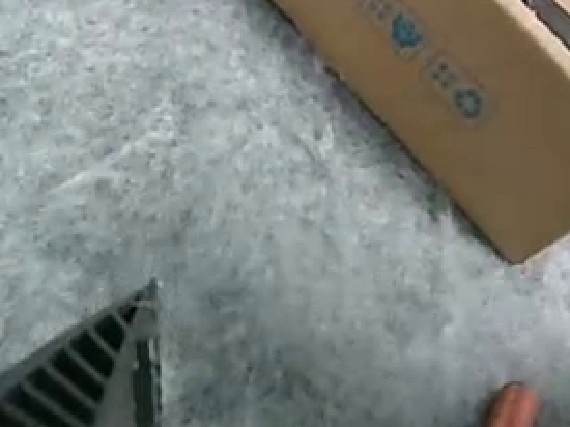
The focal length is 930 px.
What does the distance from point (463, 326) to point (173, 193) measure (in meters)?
0.07

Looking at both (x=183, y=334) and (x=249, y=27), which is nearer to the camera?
(x=183, y=334)

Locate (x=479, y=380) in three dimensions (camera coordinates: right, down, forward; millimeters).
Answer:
(44, 38, 219)

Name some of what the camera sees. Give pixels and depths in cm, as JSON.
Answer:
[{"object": "brown cardboard box", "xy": [386, 42], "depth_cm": 23.1}]

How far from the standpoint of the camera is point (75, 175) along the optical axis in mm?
200

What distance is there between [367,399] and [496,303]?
48 mm

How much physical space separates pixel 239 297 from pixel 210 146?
0.127ft

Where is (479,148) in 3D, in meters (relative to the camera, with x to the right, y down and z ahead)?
(0.047, -0.016, 0.228)

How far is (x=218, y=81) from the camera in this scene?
0.755 ft

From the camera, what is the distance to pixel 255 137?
0.23 metres

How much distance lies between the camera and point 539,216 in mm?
227

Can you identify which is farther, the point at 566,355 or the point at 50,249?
the point at 566,355

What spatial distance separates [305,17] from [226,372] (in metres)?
0.10

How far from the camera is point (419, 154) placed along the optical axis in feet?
0.79

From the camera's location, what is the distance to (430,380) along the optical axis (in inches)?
8.41

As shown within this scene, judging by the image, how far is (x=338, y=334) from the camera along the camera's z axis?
0.21m

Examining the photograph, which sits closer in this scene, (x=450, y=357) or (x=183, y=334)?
(x=183, y=334)

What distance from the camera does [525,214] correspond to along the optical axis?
230mm
